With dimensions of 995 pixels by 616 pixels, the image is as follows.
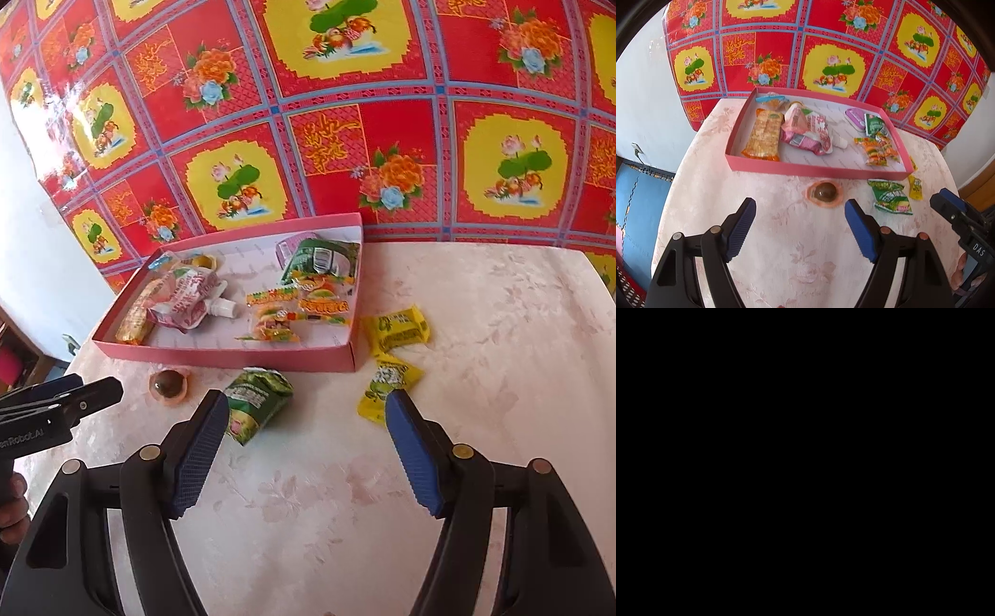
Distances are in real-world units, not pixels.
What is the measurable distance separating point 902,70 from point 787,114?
25.1 centimetres

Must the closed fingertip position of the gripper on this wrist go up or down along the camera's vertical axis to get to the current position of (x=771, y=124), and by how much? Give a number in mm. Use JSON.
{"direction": "up", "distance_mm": 89}

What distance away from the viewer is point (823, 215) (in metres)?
0.161

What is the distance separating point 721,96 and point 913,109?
1.493 feet

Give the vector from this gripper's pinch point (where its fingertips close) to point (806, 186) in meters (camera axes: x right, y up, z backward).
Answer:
(0.009, 0.004, -0.050)

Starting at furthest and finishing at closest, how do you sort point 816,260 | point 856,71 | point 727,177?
point 856,71, point 727,177, point 816,260

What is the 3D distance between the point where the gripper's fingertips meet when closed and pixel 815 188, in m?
0.052

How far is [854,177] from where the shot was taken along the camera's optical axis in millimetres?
187

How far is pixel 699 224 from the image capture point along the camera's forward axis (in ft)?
0.415

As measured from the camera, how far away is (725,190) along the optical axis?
15.9 cm

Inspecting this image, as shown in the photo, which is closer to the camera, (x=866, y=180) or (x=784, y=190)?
(x=784, y=190)

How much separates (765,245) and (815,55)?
28.8cm

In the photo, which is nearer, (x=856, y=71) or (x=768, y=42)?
(x=768, y=42)

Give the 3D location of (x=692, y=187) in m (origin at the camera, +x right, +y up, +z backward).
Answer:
(-0.138, -0.034, -0.148)

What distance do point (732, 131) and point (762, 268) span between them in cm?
16.7

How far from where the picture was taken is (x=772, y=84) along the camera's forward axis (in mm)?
253

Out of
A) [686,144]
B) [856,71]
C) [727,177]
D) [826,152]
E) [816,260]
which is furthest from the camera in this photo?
[686,144]

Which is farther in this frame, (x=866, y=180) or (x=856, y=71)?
(x=856, y=71)

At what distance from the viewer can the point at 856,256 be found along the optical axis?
5.29 inches

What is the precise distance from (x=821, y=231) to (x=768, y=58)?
0.918 feet

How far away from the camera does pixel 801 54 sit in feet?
0.659

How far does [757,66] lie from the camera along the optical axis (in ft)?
0.714

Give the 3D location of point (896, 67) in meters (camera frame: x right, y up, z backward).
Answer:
(0.190, 0.185, -0.190)

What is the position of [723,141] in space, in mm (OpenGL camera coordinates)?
(-117, 32, -199)

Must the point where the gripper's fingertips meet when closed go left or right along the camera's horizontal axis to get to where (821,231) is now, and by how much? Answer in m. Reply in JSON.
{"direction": "right", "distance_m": 0.025}

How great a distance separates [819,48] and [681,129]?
1.496ft

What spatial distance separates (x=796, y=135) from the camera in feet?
0.607
